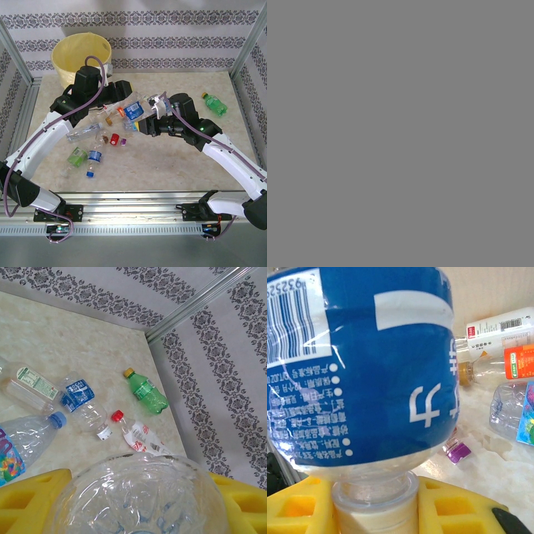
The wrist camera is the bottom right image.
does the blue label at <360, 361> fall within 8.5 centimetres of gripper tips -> yes
